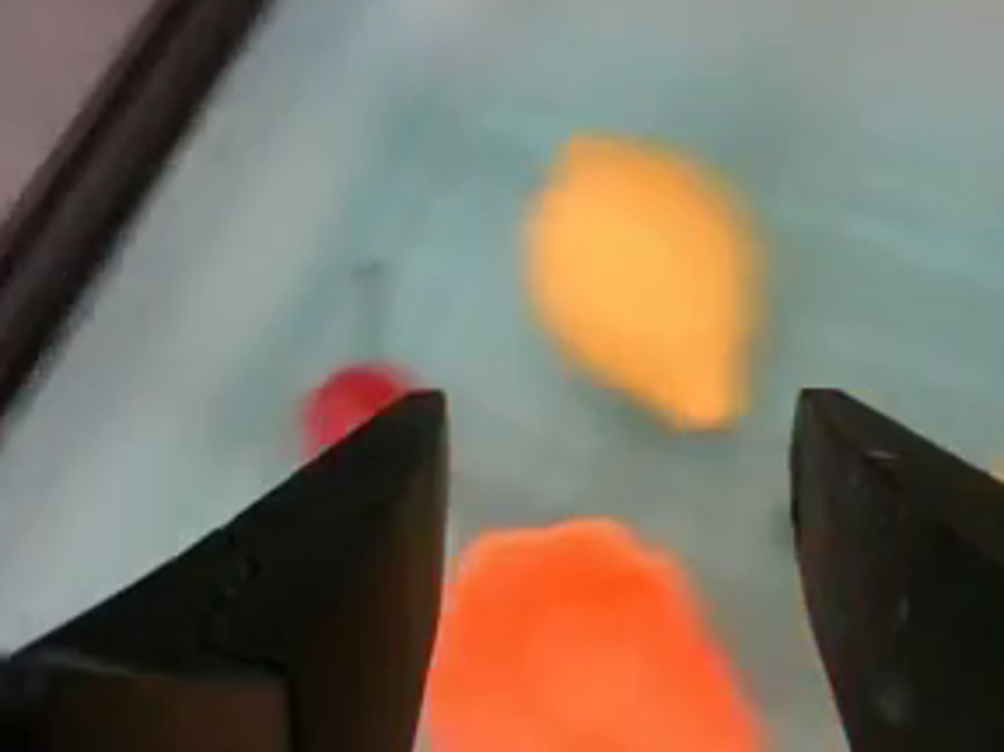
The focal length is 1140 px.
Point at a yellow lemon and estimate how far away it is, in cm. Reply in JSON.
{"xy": [641, 236], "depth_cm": 20.8}
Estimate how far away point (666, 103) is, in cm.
26.6
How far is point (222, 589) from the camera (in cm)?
6.7
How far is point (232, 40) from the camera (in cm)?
29.1
